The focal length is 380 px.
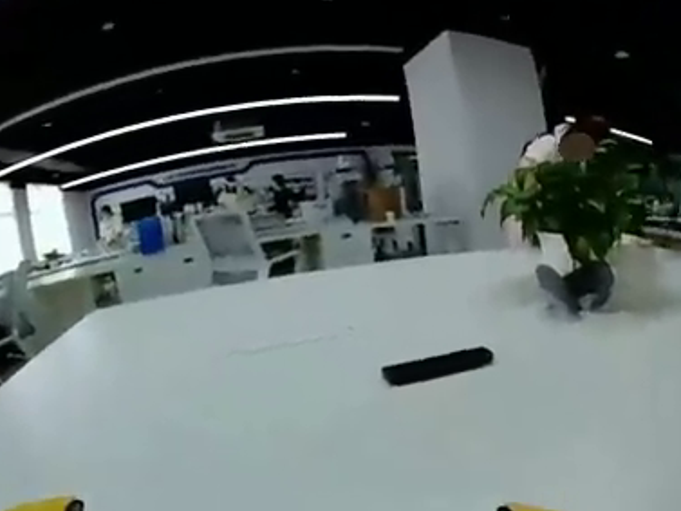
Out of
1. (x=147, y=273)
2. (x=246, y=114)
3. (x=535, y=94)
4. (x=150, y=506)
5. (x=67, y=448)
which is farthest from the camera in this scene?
(x=246, y=114)

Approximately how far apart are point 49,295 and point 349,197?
2.630 metres

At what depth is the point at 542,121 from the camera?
285.8 centimetres

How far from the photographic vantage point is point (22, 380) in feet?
1.636

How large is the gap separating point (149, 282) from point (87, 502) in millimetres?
2407

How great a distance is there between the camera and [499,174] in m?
2.838

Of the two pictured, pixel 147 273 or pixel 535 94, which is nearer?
pixel 147 273

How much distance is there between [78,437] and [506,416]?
48.2 centimetres

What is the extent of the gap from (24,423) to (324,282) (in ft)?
2.557

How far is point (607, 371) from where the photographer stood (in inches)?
15.20

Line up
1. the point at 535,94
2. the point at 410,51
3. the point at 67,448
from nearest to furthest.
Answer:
the point at 67,448, the point at 535,94, the point at 410,51

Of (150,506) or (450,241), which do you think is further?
(450,241)

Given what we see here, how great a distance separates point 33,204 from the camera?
376.9 cm

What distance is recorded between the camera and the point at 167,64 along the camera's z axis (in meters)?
2.723

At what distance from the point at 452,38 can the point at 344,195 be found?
67.64 inches

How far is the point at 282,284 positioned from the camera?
40.47 inches

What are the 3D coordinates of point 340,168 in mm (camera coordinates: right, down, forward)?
(16, -1125, 4871)

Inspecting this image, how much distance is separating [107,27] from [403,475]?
2925mm

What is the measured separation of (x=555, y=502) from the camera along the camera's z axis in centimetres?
20.9

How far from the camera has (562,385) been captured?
374 millimetres

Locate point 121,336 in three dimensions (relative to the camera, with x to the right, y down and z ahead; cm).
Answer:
(-46.7, 16.3, 70.9)

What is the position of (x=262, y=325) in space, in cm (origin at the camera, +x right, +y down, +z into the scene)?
(-14.5, 13.1, 69.7)

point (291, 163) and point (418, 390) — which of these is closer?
point (418, 390)
